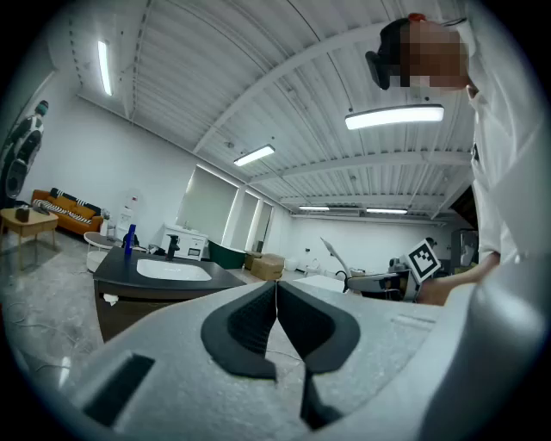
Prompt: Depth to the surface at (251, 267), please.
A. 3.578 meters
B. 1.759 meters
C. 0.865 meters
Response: A

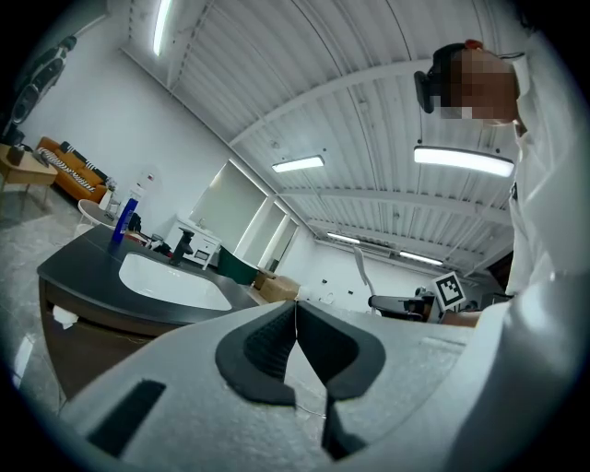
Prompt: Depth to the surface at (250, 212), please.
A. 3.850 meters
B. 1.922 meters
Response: A

